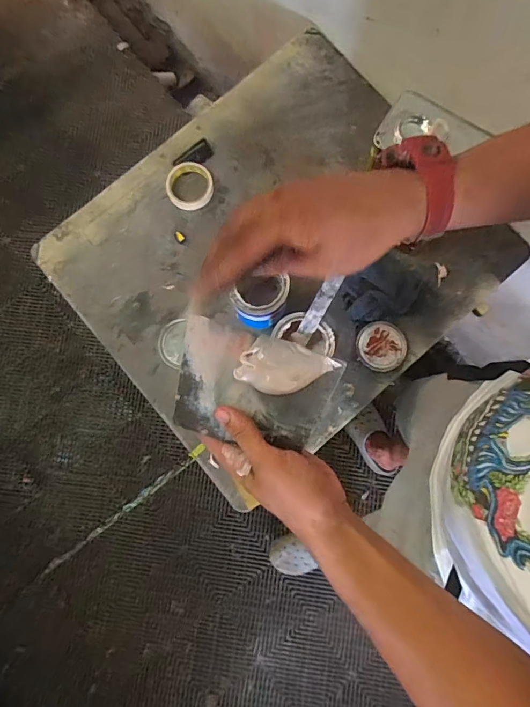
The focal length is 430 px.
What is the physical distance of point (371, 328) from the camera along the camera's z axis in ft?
2.700

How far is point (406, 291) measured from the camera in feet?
2.618

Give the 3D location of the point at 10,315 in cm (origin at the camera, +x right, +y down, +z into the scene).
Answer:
(-89.5, -13.5, 150.7)

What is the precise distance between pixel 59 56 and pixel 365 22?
4.196ft

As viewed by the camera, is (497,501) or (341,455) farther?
(341,455)

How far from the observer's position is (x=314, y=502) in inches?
13.40

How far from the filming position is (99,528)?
4.534ft

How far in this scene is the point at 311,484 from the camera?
1.127 feet

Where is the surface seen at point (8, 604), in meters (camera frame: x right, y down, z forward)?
(-0.806, 0.791, 1.345)

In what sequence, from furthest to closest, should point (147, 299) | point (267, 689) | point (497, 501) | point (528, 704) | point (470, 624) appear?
point (267, 689)
point (147, 299)
point (497, 501)
point (470, 624)
point (528, 704)

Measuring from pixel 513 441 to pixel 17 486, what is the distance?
150.7cm

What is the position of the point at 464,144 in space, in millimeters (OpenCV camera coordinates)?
(286, -300, 613)

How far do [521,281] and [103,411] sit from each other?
1274 millimetres

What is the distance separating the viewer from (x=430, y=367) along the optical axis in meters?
1.597

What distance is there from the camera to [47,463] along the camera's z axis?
141.6cm

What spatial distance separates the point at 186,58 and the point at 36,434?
153.3cm

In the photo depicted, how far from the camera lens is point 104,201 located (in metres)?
0.878

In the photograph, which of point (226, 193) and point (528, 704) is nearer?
point (528, 704)

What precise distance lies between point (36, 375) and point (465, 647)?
1497 millimetres

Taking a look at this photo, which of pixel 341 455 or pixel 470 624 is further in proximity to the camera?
pixel 341 455

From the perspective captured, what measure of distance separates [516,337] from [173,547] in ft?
3.875

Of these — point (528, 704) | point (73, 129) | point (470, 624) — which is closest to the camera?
point (528, 704)

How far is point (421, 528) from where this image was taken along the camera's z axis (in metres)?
0.627
